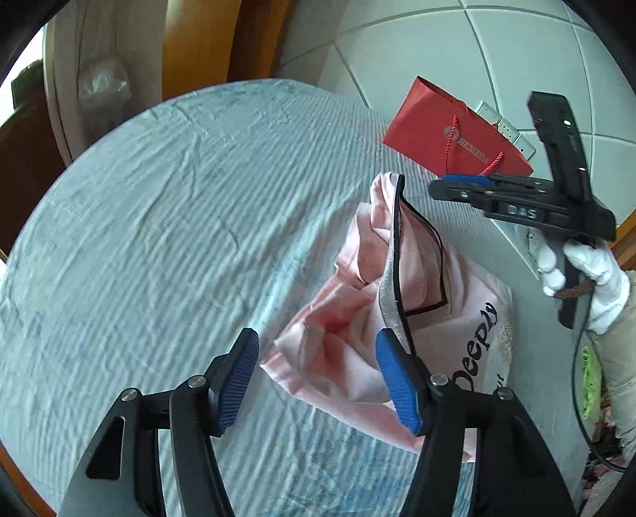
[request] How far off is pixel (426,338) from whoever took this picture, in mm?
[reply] 205
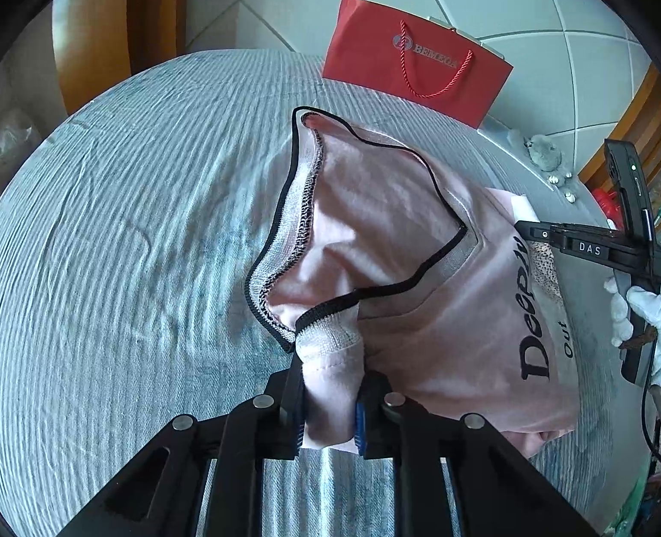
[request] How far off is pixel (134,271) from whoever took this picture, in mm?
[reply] 120
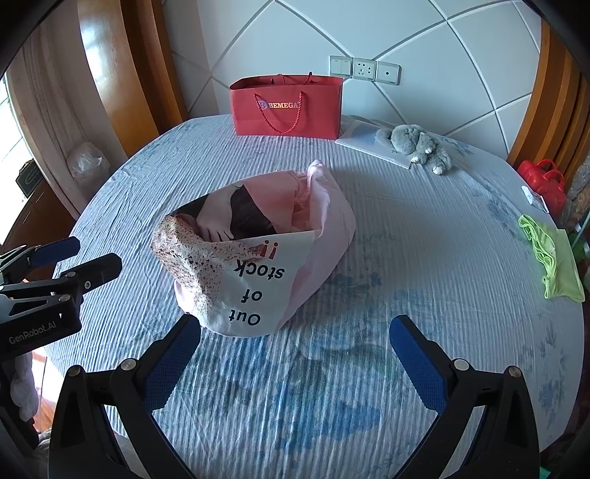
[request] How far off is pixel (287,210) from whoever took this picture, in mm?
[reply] 322
